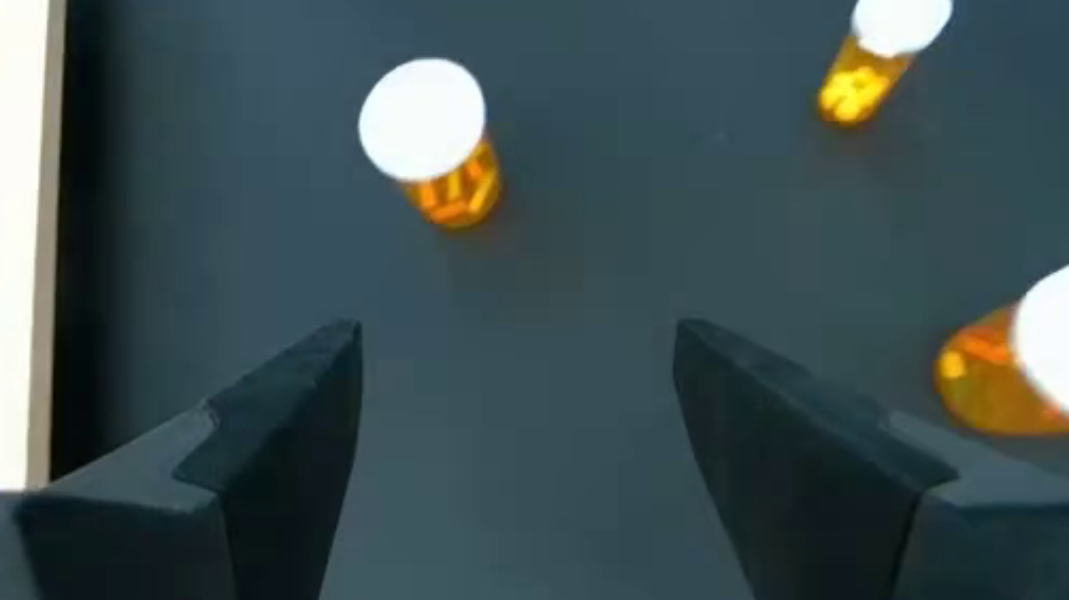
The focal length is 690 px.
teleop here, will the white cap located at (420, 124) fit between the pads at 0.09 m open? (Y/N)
Y

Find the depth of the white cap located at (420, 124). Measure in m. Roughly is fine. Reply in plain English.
It's 0.25 m away.

